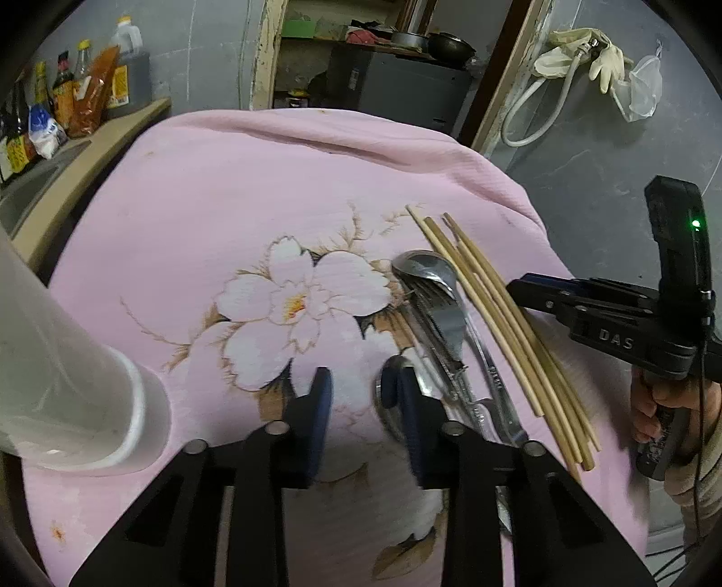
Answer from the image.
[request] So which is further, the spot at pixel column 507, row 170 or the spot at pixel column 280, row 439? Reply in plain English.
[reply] I'd go with the spot at pixel column 507, row 170.
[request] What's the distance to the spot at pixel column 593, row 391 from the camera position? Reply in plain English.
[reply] Estimated at 5.9 inches.
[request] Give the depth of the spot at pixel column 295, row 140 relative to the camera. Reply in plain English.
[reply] It's about 9.7 inches away.
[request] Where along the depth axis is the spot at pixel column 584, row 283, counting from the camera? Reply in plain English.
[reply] It's 6.6 inches away.
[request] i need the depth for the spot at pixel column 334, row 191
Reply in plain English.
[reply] Estimated at 8.3 inches.
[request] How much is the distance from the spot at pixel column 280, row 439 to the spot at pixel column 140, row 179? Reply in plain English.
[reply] Somewhere around 10.3 inches.
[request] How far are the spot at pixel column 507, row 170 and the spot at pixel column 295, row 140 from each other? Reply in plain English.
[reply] Estimated: 34.9 inches.
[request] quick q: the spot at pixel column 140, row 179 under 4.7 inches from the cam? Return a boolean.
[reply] False
